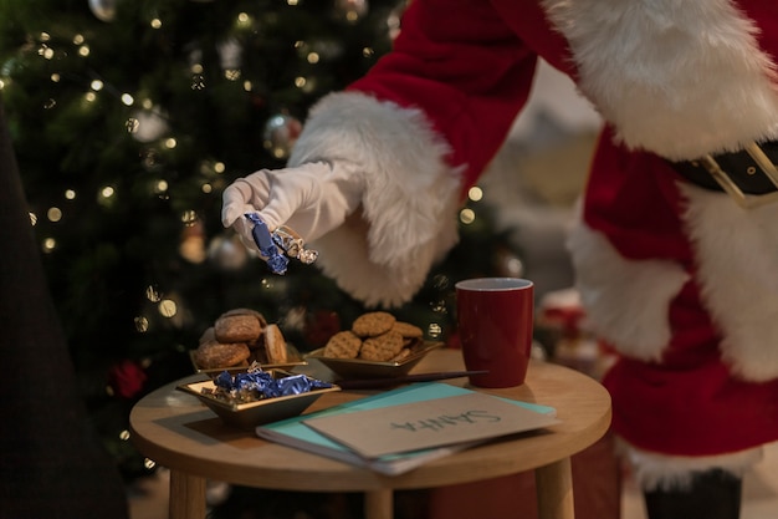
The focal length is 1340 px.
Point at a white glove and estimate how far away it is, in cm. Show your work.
Position in the image: (293, 199)
Opposite edges: (221, 209), (363, 188)
Size in pixels = √((363 − 221)² + (209 − 188)²) = 144 px
Actual size ≈ 15.2 cm
Distance from the camera = focal length × actual size / size in pixels = 1340 × 15.2 / 144 = 141.4 cm
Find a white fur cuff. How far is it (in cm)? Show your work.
Position in the image: (387, 197)
Opposite edges: (364, 95), (404, 301)
Size in pixels = √((404 − 364)² + (301 − 95)²) = 210 px
Actual size ≈ 23.8 cm
Distance from the camera = focal length × actual size / size in pixels = 1340 × 23.8 / 210 = 151.9 cm
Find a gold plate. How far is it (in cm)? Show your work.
Position in the image: (257, 407)
Opposite edges: (177, 388), (339, 390)
Size in pixels = √((339 − 177)² + (390 − 388)²) = 162 px
Actual size ≈ 15.3 cm
Distance from the camera = focal length × actual size / size in pixels = 1340 × 15.3 / 162 = 126.6 cm
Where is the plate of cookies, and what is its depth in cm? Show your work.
Position in the image: (374, 347)
Opposite edges: (306, 356), (441, 342)
Size in pixels = √((441 − 306)² + (356 − 342)²) = 136 px
Actual size ≈ 14.3 cm
Distance from the camera = focal length × actual size / size in pixels = 1340 × 14.3 / 136 = 140.9 cm
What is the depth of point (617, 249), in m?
1.616
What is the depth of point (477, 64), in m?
1.583
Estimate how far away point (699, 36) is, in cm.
133.6
